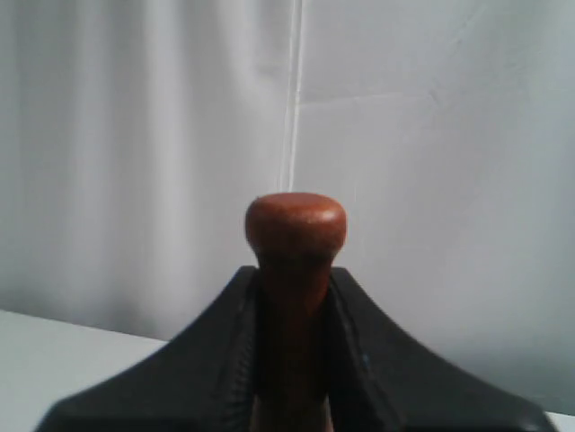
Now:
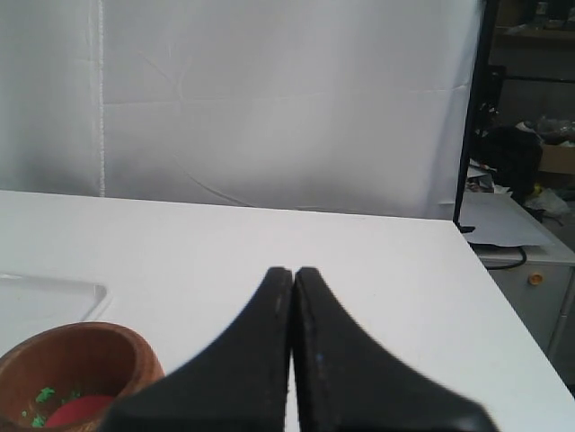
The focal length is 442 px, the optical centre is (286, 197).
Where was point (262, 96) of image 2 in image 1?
[460, 254]
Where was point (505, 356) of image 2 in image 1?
out of view
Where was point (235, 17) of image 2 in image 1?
[429, 171]
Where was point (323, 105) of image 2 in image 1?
[543, 267]
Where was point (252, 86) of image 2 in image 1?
[447, 243]
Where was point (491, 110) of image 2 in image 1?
out of view
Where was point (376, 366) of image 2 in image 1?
on the gripper
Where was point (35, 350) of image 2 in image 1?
out of view
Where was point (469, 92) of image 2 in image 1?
out of view
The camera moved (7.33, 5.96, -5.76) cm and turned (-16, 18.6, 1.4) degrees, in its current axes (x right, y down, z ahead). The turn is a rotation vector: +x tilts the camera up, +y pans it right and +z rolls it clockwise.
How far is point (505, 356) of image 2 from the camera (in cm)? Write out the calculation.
Same point in image 1: out of view, so can't triangulate
Estimated depth ≈ 43.4 cm
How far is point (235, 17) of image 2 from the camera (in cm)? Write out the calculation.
Same point in image 1: (429, 171)
Lens distortion: small
Corrected for the turn = (429, 171) rotated by (16, -18.6, -1.4) degrees = (281, 43)
Shift in x = 281 − 235 = 46 px
Pixels from centre = 281 − 286 = -5 px
Depth = (focal length × move right − pixels from centre × move ahead) ÷ shift = (442 × 7.33 − (-5) × (-5.76)) ÷ 46 = (3239.86 − 28.8) ÷ 46 = 3211.06 ÷ 46 = 69.8 cm
